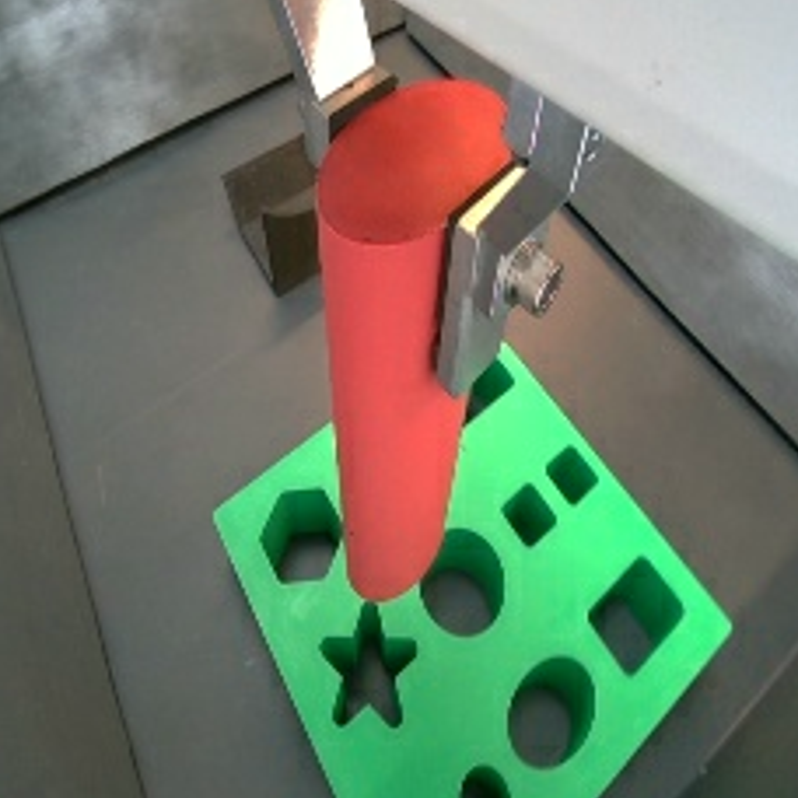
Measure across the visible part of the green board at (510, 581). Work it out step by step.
Real size ≈ 22.6 cm
Endpoints: (312, 736), (624, 494)
Size in the image = √((624 − 312)² + (736 − 494)²) = 395 px
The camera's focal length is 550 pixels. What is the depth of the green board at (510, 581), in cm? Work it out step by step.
Depth = focal length × real size / size in the image = 550 × 22.6 / 395 = 31.5 cm
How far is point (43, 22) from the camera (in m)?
0.548
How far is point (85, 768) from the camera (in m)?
0.313
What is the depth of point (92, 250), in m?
0.534
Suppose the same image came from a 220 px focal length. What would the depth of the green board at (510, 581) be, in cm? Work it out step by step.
Depth = focal length × real size / size in the image = 220 × 22.6 / 395 = 12.6 cm
